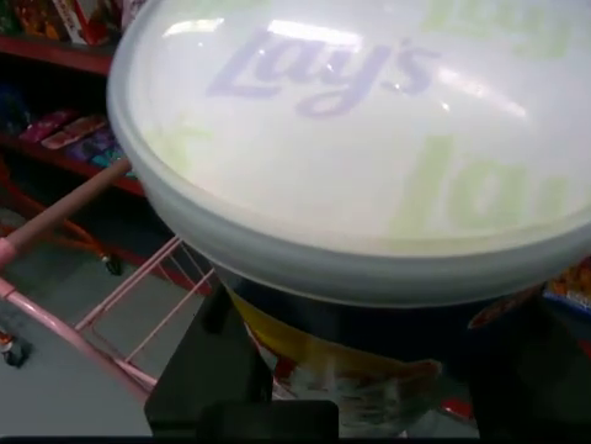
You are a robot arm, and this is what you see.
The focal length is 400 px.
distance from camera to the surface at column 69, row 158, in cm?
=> Looks like 141.8 cm.
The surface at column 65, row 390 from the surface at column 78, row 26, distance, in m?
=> approx 1.182 m
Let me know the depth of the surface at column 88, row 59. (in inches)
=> That's 40.3 in.
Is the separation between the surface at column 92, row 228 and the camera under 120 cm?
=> Nope.
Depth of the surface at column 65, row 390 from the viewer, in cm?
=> Depth: 146.3 cm.
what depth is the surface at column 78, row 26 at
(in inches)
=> About 41.4 in from the camera.
